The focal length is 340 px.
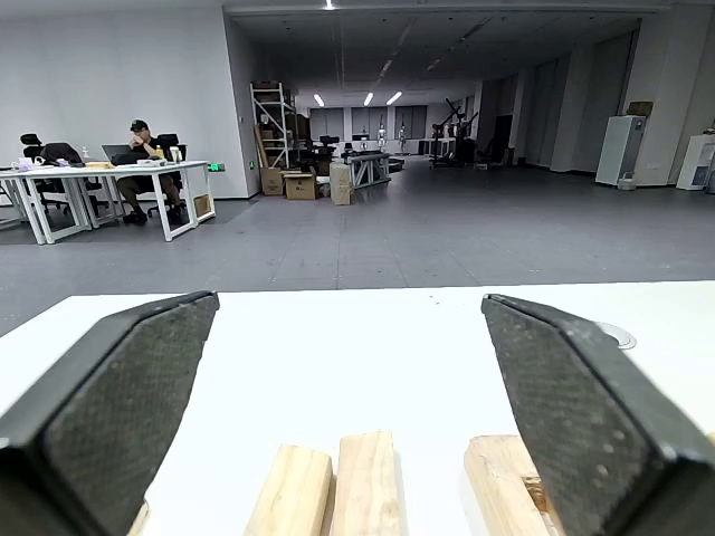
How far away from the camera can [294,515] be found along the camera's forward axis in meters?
0.185

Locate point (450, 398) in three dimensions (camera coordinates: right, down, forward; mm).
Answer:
(81, 98, 293)

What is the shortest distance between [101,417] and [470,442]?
0.702ft

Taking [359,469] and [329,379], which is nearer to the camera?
[359,469]

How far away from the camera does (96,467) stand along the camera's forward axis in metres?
0.055

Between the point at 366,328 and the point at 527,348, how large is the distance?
1.062 feet

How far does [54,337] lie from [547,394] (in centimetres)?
50.6

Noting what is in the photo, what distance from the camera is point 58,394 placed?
5.2 cm

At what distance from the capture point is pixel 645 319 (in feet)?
1.316

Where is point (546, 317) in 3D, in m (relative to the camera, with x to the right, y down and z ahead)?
(0.040, 0.007, 0.072)

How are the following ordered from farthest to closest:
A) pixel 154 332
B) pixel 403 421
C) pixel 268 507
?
pixel 403 421 → pixel 268 507 → pixel 154 332

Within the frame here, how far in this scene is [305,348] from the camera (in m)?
0.363

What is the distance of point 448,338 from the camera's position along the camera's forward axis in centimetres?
37.7

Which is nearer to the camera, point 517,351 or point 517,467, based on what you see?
point 517,351

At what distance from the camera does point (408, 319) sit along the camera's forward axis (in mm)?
414

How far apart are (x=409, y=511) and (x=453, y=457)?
0.168 ft

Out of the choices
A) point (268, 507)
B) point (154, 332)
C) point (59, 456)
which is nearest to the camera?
point (59, 456)

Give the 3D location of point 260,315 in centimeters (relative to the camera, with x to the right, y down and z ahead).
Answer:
(-12.3, 3.8, 43.2)

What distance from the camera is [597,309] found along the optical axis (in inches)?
16.78

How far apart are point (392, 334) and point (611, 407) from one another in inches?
13.22

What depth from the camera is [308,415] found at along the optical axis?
0.277 m

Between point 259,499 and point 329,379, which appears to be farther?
point 329,379

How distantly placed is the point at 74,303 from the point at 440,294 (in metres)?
0.510
